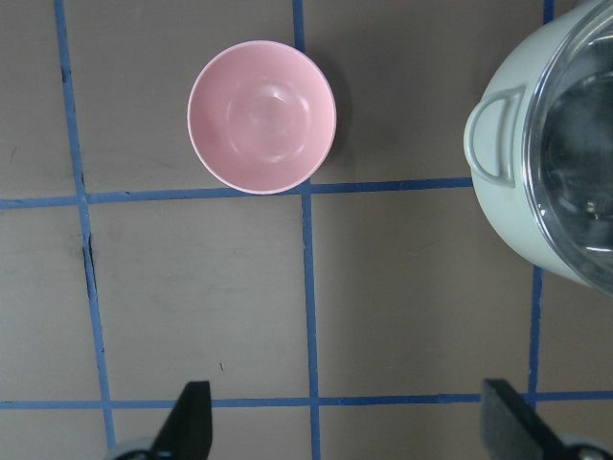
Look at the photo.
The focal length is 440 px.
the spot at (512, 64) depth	14 inches
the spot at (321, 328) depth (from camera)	19 inches
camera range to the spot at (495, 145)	13 inches
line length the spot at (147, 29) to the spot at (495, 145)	14 inches
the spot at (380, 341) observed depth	19 inches
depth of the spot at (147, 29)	17 inches
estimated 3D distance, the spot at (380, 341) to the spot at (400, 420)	4 inches
